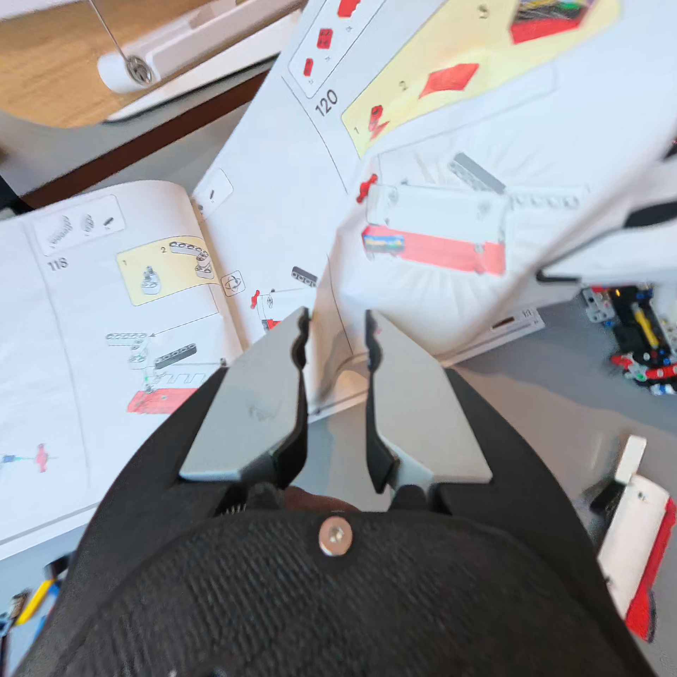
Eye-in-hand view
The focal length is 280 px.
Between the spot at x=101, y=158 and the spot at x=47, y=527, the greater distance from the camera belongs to the spot at x=101, y=158.
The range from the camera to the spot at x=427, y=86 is one hundred twenty-six millimetres.
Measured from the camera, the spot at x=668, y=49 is eighty-four millimetres away.
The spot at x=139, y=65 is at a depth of one hundred fifty-eight millimetres.
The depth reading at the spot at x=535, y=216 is one hundred fifteen millimetres.
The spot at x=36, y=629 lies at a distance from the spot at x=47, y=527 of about sixty-one millimetres.
